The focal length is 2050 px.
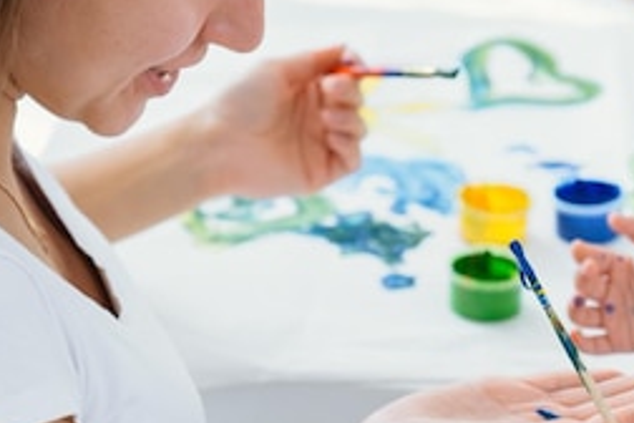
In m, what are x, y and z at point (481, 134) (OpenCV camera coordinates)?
(0.15, -0.07, 1.87)

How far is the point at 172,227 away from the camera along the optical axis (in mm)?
1725

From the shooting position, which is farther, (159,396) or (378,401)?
(378,401)

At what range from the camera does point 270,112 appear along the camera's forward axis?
5.47 feet

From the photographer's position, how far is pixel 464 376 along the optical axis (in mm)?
1497

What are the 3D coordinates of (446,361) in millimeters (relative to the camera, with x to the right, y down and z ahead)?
(96, 111, 1517)

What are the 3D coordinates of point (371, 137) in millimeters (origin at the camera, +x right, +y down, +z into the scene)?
(49, -67, 1866)

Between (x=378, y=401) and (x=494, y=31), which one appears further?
(x=494, y=31)

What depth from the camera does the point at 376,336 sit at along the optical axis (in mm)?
1554

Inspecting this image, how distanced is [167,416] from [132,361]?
5 cm

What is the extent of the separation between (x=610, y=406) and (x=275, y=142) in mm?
526

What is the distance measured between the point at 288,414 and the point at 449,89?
0.52 m

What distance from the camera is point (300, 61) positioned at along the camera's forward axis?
168 centimetres

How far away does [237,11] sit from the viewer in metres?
1.18

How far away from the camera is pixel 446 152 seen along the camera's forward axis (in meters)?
1.84

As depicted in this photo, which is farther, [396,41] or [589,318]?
[396,41]

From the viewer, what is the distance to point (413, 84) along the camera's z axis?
1.96 metres

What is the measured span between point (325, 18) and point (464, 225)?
0.40 m

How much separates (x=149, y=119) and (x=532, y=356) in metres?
0.51

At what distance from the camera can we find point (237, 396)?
152 centimetres

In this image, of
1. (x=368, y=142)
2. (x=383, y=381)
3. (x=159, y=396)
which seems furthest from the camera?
(x=368, y=142)

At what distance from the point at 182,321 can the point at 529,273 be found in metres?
0.46

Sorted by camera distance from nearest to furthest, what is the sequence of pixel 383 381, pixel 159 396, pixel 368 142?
pixel 159 396
pixel 383 381
pixel 368 142
